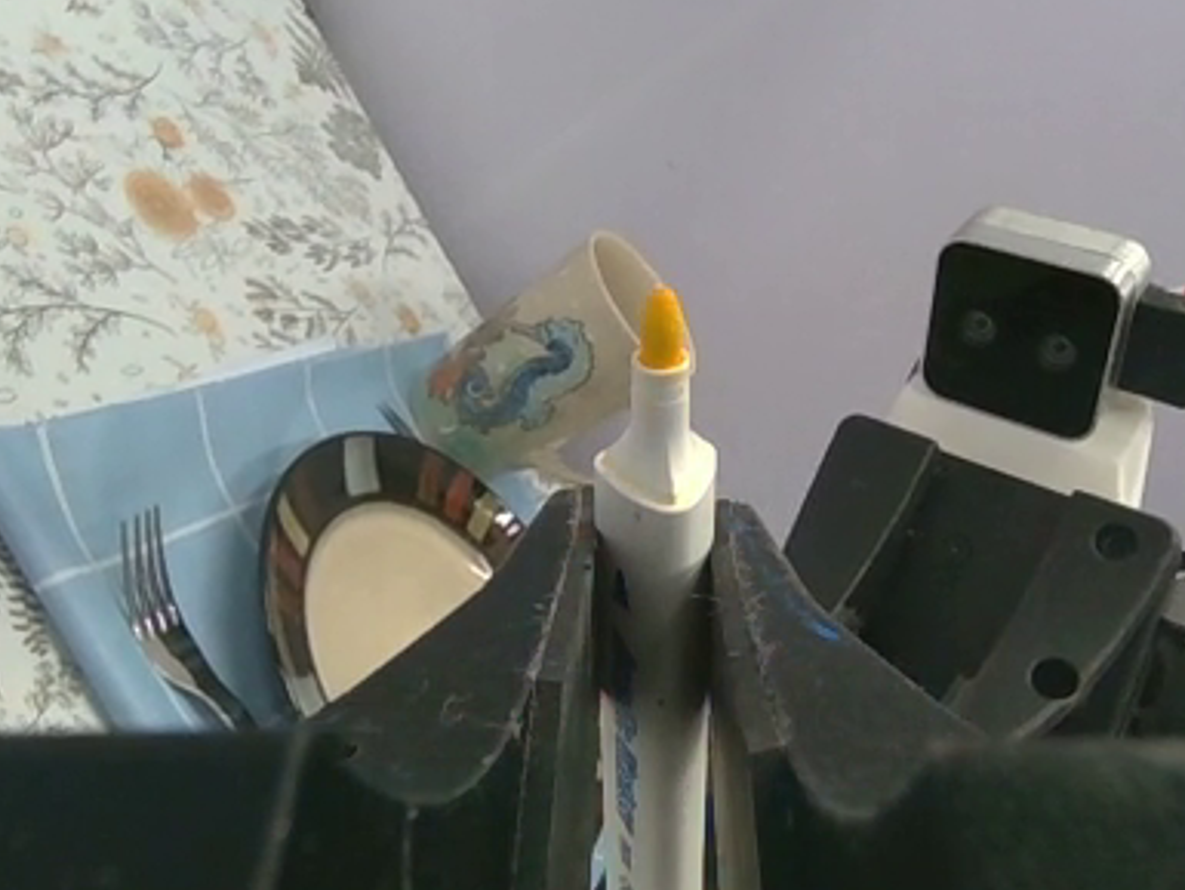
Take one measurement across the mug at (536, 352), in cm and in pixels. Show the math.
Physical size ≈ 8.1 cm
Edge pixels: (500, 309), (598, 424)
Apparent size = √((598 - 500)² + (424 - 309)²) = 151 px
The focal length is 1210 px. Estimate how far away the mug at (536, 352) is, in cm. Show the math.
Depth = focal length × physical size / apparent size = 1210 × 8.1 / 151 = 64.9 cm
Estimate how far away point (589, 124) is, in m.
0.82
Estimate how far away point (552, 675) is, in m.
0.09
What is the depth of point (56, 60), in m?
0.57
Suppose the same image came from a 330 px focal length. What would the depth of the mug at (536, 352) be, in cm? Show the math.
Depth = focal length × physical size / apparent size = 330 × 8.1 / 151 = 17.7 cm
